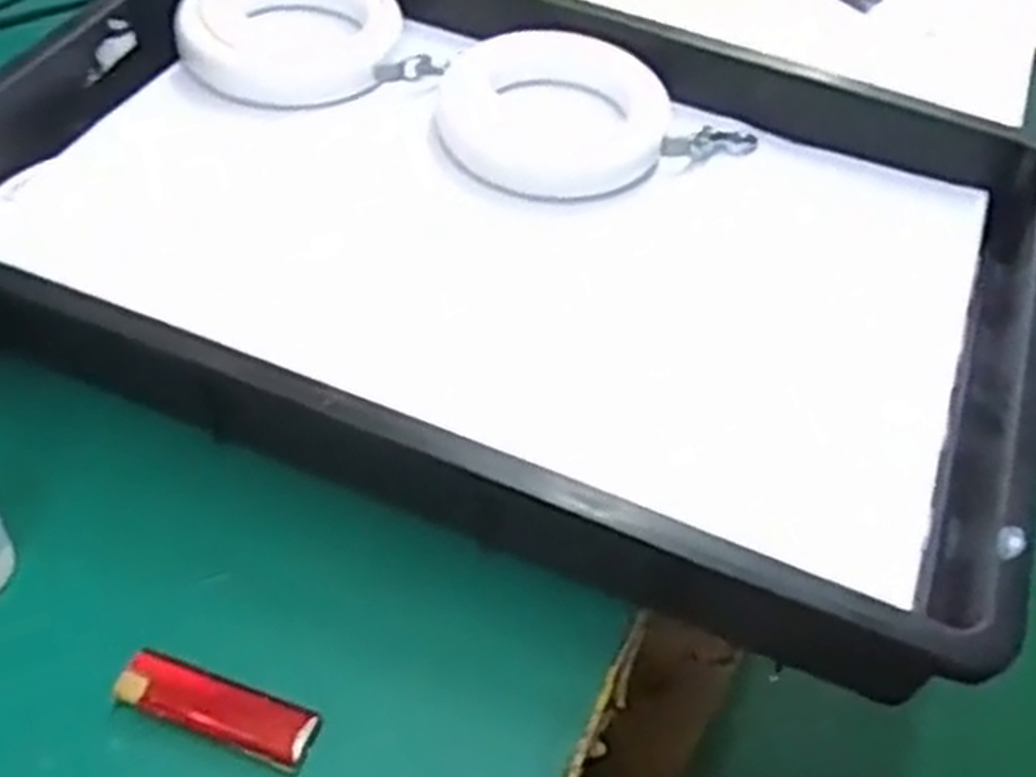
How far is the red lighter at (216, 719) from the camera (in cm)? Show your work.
Endpoints: (122, 669), (311, 745)
Physical size ≈ 8.0 cm
Size in the image = √((311 − 122)² + (745 − 669)²) = 204 px
Focal length ≈ 1130 px
Depth = focal length × physical size / size in the image = 1130 × 8.0 / 204 = 44.3 cm
